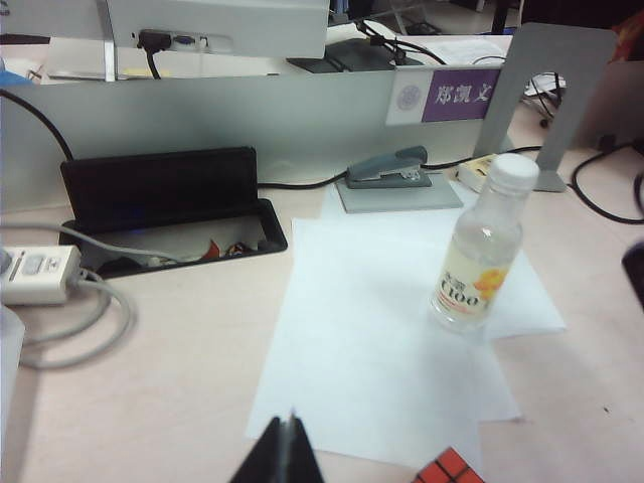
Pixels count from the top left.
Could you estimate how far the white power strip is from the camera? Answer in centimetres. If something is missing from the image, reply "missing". I'd say 46.2cm.
